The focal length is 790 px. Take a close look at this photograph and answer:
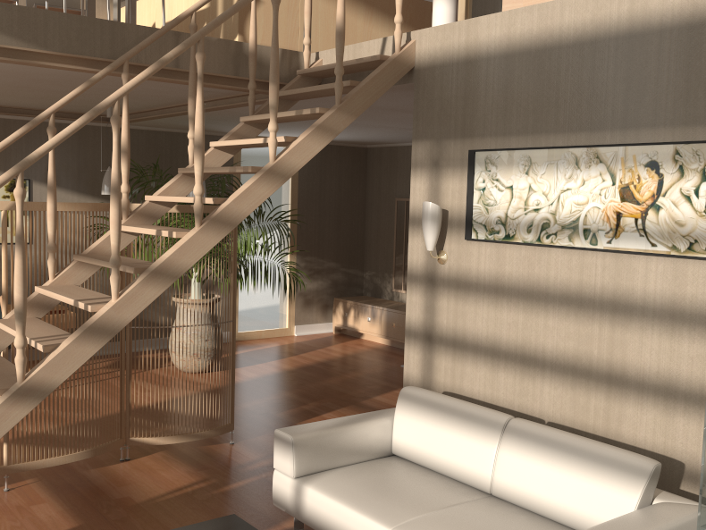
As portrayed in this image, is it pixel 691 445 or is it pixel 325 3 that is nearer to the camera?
pixel 691 445

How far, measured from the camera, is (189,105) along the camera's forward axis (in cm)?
482

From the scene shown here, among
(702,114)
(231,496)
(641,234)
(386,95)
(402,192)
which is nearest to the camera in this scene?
(702,114)

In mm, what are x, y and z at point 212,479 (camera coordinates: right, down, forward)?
(-849, 1294, 4771)

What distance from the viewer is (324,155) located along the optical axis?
9861 millimetres

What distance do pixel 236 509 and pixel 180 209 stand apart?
6.15ft

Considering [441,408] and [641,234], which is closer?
[641,234]

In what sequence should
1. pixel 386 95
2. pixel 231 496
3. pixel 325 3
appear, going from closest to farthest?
pixel 231 496 → pixel 386 95 → pixel 325 3

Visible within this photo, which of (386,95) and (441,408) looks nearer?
(441,408)

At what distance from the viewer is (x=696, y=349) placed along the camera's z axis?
3.33 m

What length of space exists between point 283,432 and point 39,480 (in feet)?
5.87

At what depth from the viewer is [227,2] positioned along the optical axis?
636 centimetres

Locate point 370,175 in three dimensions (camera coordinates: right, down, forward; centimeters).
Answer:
(23, -115, 1024)

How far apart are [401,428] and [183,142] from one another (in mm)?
5515

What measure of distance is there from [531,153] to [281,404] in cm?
343

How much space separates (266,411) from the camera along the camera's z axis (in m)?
6.31

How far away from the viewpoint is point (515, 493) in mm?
3469

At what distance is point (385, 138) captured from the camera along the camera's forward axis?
8941 millimetres

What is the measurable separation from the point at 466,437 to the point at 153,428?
286 cm

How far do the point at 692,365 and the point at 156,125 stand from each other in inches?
245

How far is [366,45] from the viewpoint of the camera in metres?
4.99

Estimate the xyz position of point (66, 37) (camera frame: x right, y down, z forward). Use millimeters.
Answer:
(-1609, -1276, 4451)

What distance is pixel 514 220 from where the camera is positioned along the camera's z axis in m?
4.07
